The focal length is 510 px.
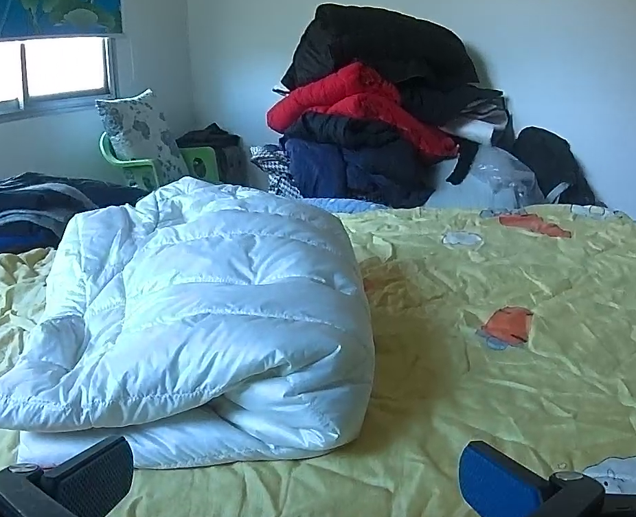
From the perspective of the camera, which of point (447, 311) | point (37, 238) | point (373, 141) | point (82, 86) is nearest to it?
point (447, 311)

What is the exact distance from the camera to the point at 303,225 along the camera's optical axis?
43.1 centimetres

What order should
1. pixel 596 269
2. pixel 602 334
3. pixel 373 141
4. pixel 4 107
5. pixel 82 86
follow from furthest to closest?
pixel 82 86
pixel 4 107
pixel 373 141
pixel 596 269
pixel 602 334

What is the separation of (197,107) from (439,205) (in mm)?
1844

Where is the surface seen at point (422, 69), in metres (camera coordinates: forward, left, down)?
(1.795, -0.389, -0.714)

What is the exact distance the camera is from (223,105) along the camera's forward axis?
291.2 cm

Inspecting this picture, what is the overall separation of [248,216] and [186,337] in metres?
0.166

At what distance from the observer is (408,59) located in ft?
5.878

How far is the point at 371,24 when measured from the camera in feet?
6.011

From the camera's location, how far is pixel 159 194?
489mm

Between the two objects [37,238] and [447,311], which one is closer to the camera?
[447,311]

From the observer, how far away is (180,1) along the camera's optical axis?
9.282 feet

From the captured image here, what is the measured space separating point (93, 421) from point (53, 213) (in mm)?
678

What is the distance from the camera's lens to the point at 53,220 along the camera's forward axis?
0.829m

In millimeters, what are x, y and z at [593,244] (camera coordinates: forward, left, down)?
(691, -414, -32)

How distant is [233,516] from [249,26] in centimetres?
284.3

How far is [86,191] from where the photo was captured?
1068 mm

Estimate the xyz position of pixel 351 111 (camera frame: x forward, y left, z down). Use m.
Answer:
(1.701, -0.117, -0.505)

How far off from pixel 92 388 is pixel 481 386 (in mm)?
274

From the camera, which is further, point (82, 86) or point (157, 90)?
point (157, 90)

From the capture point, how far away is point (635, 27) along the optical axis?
66.61 inches

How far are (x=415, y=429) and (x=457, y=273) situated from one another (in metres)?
0.310

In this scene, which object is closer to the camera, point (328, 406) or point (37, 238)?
point (328, 406)
